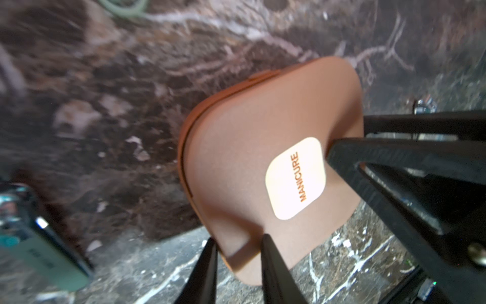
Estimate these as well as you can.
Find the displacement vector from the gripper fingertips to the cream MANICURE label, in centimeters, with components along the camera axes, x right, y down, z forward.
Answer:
(3.1, -3.7, -0.3)
